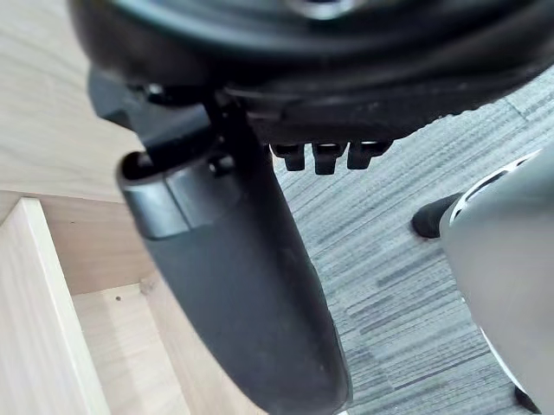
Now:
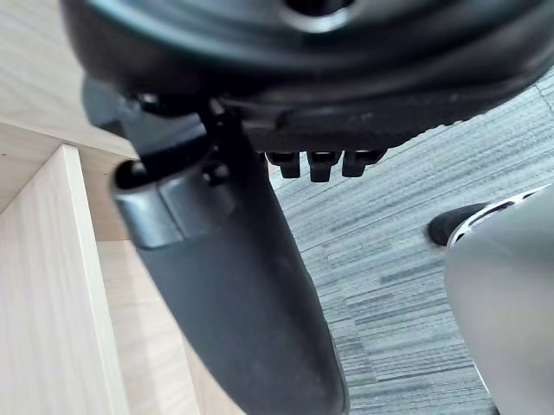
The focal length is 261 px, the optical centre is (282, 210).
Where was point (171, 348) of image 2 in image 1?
[170, 400]
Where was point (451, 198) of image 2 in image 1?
[428, 192]
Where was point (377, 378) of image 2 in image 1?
[393, 386]
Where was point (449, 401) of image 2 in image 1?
[468, 395]
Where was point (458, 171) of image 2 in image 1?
[429, 165]
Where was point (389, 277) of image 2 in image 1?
[384, 280]
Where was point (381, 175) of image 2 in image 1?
[357, 180]
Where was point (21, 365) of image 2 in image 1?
out of view
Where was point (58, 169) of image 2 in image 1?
[19, 225]
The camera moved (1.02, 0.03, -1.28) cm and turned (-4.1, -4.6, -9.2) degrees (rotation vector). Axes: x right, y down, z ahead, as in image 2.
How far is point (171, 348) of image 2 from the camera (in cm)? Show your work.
Same point in image 1: (170, 400)
Lens distortion: small
With the camera's turn undone = (170, 400) rotated by (4.1, 4.6, 9.2) degrees = (173, 350)
Disparity in x = 173 − 171 = 2 px, too small to triangulate
Depth by eye ≈ 70.5 cm
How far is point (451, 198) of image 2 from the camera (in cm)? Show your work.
Same point in image 1: (428, 192)
Lens distortion: small
With the camera's turn undone = (428, 192) rotated by (4.1, 4.6, 9.2) degrees = (460, 199)
Disparity in x = 460 − 451 = 9 px, too small to triangulate
Depth by eye ≈ 52.8 cm
